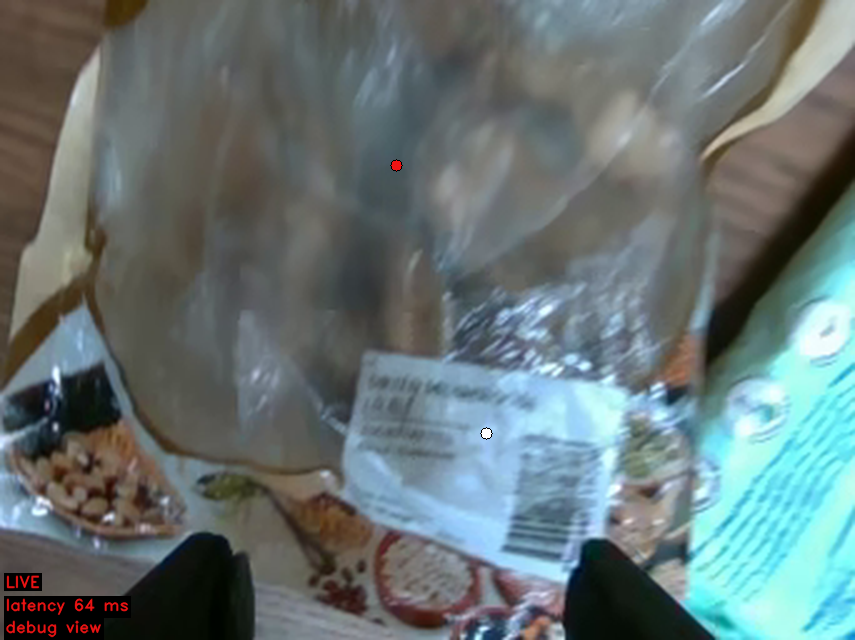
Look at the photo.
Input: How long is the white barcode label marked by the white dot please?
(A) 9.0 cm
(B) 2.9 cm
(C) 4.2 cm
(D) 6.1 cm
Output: (C) 4.2 cm
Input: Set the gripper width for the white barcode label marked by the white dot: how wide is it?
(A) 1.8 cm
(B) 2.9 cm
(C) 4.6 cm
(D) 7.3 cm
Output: (B) 2.9 cm
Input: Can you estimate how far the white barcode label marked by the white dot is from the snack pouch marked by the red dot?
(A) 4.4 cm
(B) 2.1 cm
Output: (A) 4.4 cm
